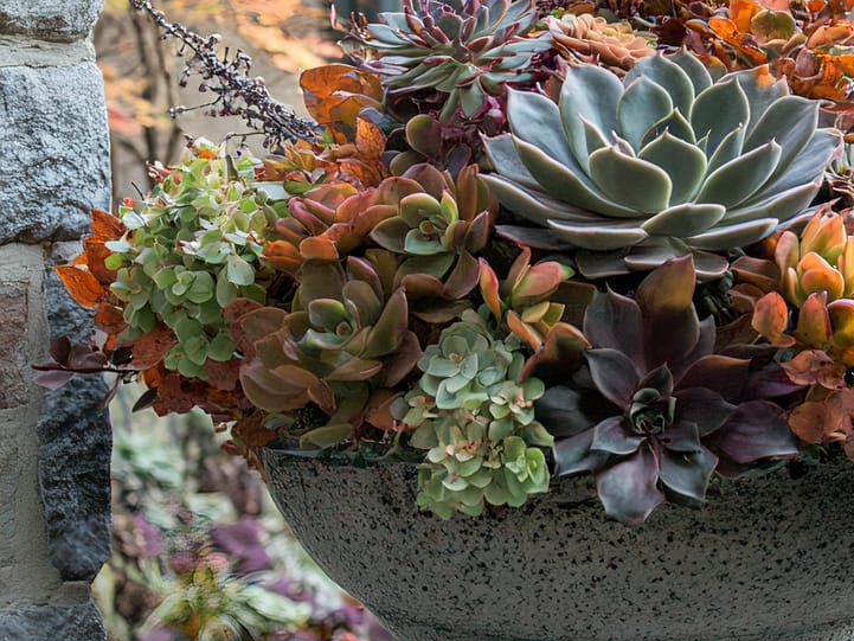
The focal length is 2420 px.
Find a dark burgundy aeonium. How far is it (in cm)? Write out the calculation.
Location: (659, 398)
Edges: (550, 391), (783, 409)
Apparent span = √((783 − 550)² + (409 − 391)²) = 234 px
True span ≈ 14.4 cm
Distance = focal length × true span / apparent span = 2420 × 14.4 / 234 = 148.9 cm
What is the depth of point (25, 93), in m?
1.789
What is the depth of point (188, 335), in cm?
163.1
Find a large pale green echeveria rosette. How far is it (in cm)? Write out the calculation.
Location: (657, 164)
Edges: (490, 178), (835, 146)
Apparent span = √((835 − 490)² + (178 − 146)²) = 346 px
True span ≈ 21.7 cm
Distance = focal length × true span / apparent span = 2420 × 21.7 / 346 = 151.8 cm
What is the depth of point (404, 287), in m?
1.526
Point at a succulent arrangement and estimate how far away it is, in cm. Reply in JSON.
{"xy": [655, 242], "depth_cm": 150.3}
